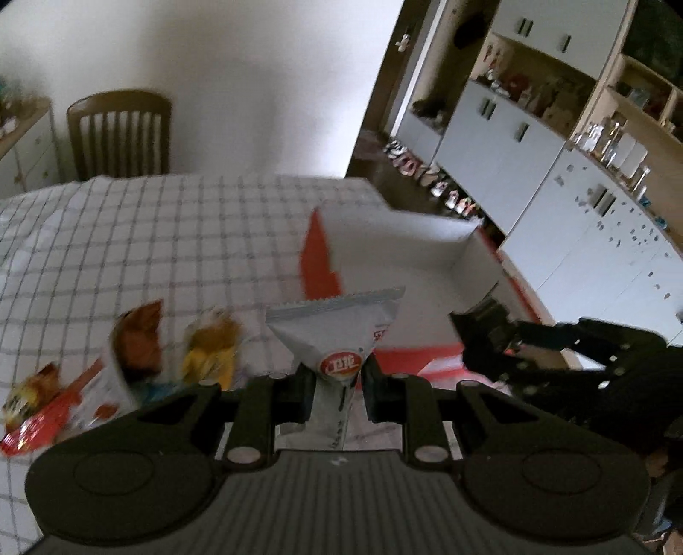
Prompt: How long is the red logo near [340, 365] physically?
Response: 1.6 centimetres

Prompt: What is the depth value of the white snack packet near [331, 336]?
Response: 12.1 centimetres

